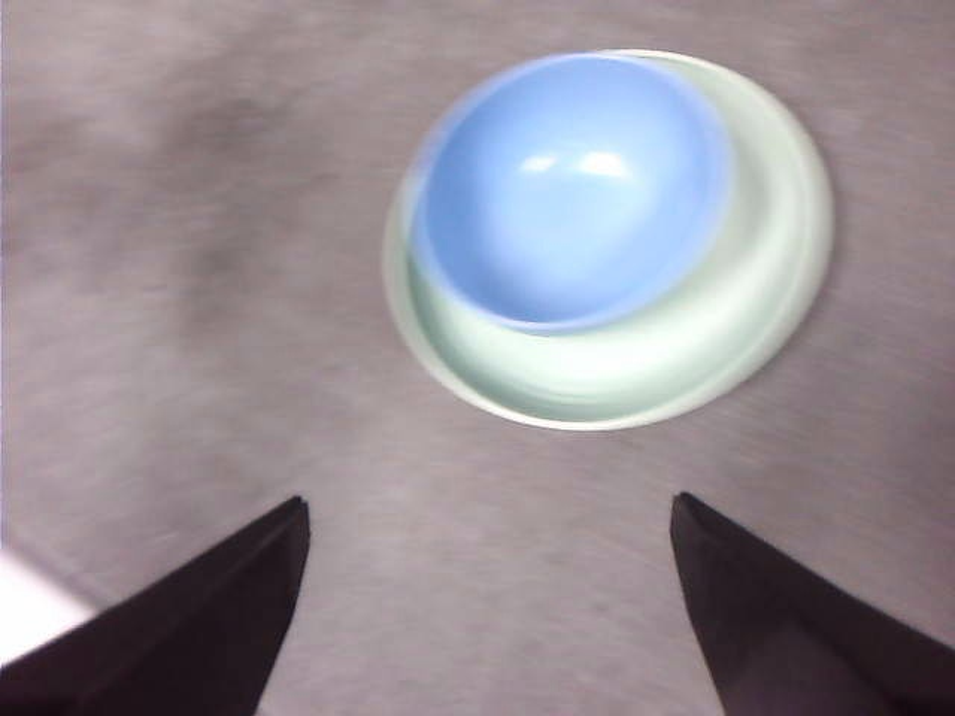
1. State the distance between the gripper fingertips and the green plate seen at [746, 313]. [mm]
225 mm.
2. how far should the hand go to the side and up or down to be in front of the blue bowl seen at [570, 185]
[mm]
Right: 43 mm, up: 27 mm.
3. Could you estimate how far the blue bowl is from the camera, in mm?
362 mm.
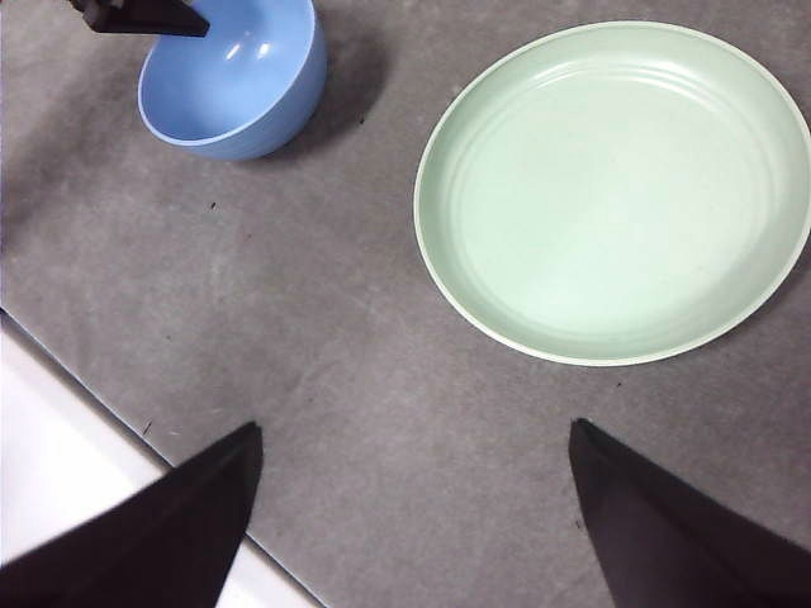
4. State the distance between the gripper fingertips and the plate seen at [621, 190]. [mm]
246 mm.
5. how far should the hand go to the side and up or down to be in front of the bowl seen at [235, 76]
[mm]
Left: 133 mm, up: 74 mm.
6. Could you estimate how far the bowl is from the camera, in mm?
424 mm.
